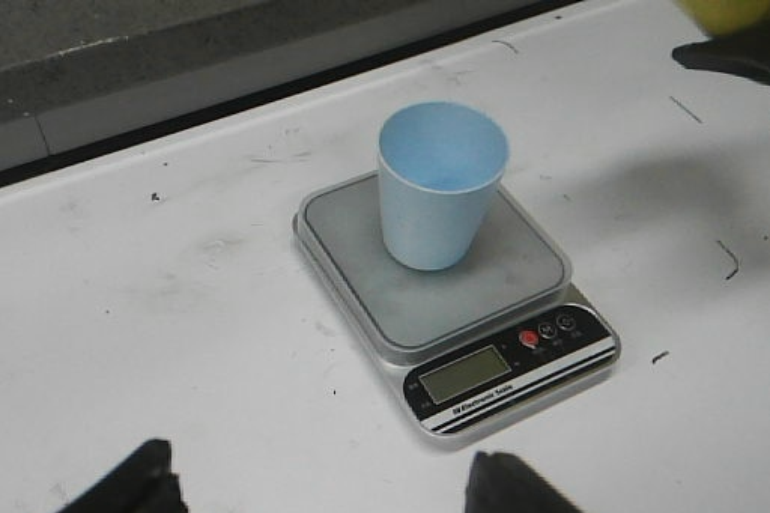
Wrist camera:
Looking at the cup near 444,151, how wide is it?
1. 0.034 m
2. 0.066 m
2. 0.066 m
